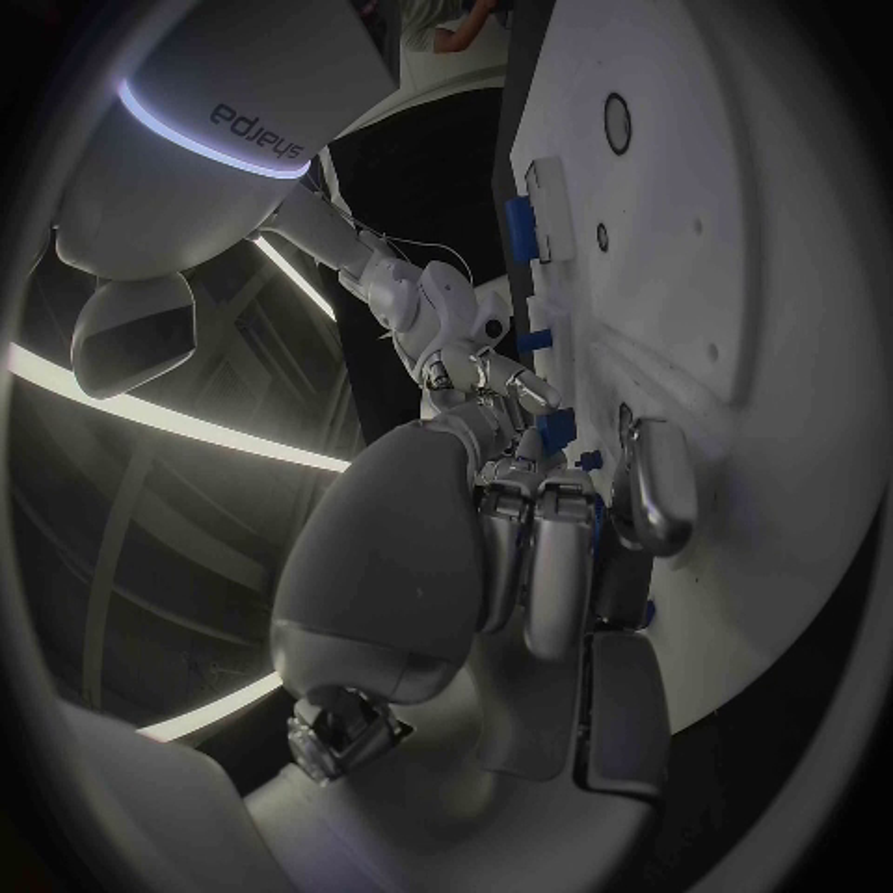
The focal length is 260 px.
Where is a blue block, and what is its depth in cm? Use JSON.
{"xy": [519, 213], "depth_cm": 20.0}
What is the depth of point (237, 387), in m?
1.81
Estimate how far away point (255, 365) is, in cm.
198.4
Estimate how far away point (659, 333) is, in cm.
7.6
